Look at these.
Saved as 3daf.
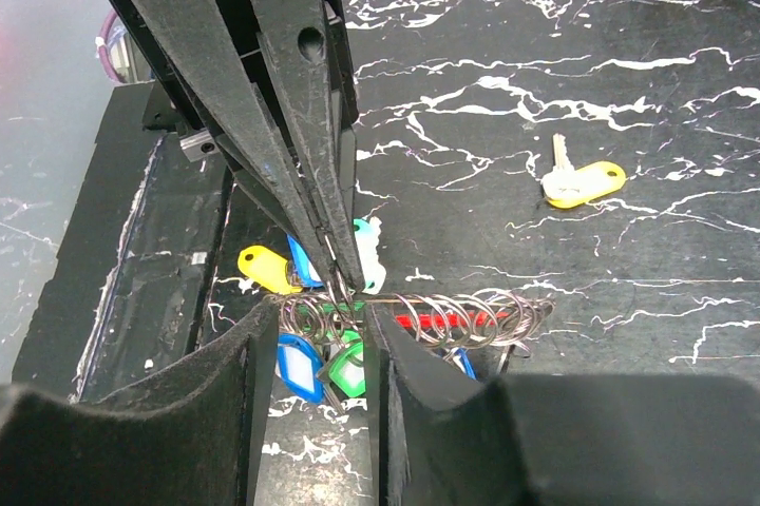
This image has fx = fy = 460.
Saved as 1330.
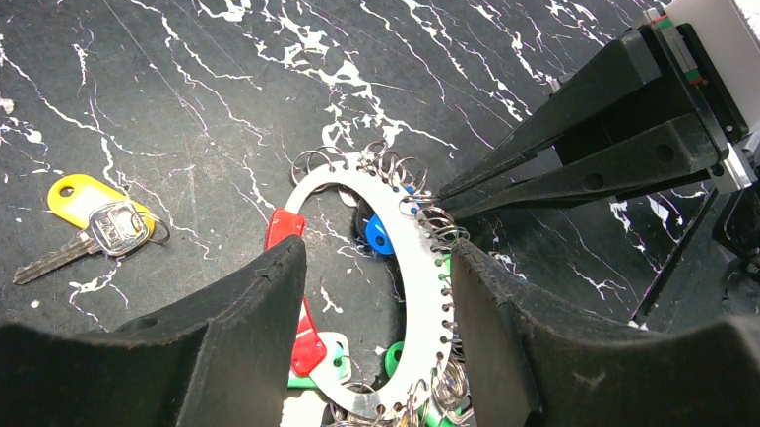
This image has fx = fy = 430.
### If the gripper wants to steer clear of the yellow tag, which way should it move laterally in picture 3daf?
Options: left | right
right

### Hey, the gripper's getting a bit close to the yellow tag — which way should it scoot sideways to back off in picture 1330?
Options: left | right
right

